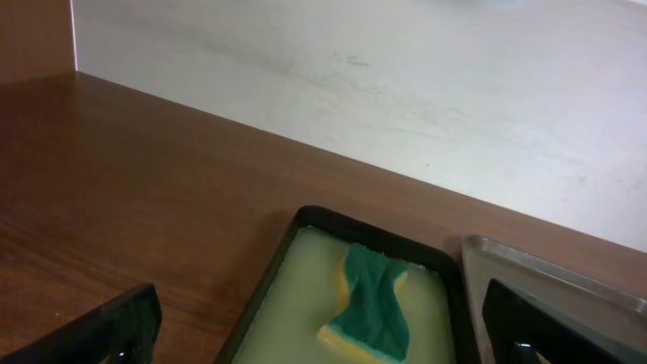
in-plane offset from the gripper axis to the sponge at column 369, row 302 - right by 4.0 cm, down by 15.5 cm
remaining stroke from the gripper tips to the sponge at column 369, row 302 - 14.7 cm
